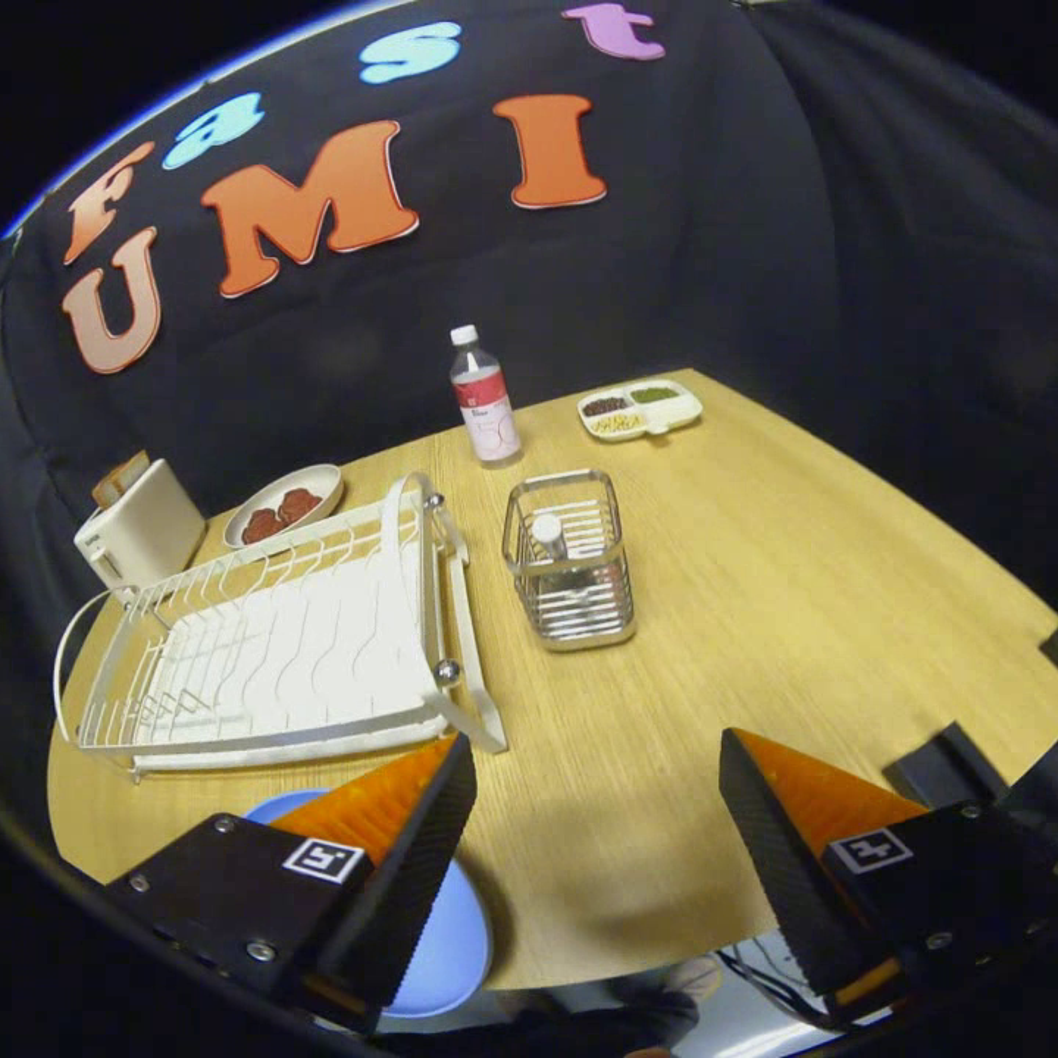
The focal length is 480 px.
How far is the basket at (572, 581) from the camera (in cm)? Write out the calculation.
Real size ≈ 6.8 cm
Edge pixels: (510, 571), (624, 552)
Size in pixels = sqrt((624 - 510)^2 + (571 - 552)^2) = 116 px
Distance from the camera = focal length * real size / size in pixels = 480 * 6.8 / 116 = 28.1 cm
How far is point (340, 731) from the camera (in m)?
0.231
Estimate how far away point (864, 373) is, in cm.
73.7
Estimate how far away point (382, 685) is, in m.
0.308
